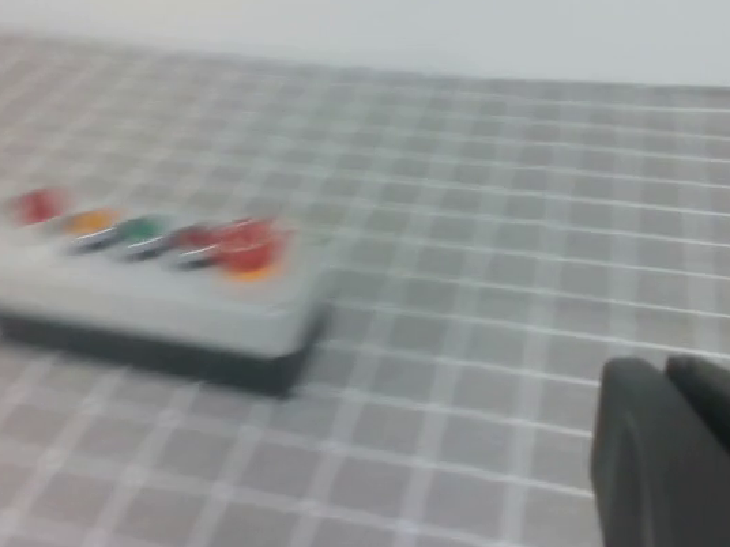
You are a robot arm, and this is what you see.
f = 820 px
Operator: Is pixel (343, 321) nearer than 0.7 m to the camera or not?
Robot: yes
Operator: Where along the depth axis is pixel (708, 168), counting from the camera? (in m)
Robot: 0.64 m
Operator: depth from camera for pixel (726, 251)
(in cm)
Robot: 56 cm
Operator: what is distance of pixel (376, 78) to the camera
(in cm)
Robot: 79 cm
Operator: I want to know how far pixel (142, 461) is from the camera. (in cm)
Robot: 43 cm
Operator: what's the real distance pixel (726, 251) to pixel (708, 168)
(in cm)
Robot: 11 cm
